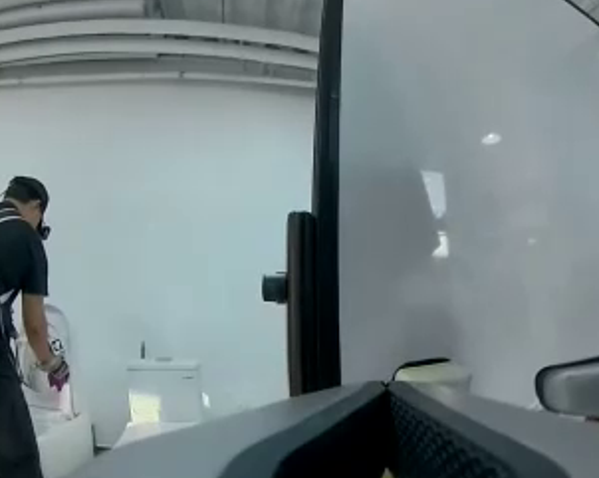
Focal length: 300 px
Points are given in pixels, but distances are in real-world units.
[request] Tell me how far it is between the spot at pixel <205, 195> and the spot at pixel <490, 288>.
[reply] approx. 179.4 cm
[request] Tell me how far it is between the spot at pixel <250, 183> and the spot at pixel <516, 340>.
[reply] approx. 178.1 cm
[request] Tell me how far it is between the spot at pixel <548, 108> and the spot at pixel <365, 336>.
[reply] approx. 39.0 cm
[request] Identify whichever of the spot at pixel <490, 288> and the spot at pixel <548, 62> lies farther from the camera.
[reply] the spot at pixel <548, 62>
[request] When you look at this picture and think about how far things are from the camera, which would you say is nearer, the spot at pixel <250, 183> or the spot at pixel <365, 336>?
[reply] the spot at pixel <365, 336>
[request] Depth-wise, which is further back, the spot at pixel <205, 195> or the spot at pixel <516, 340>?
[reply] the spot at pixel <205, 195>
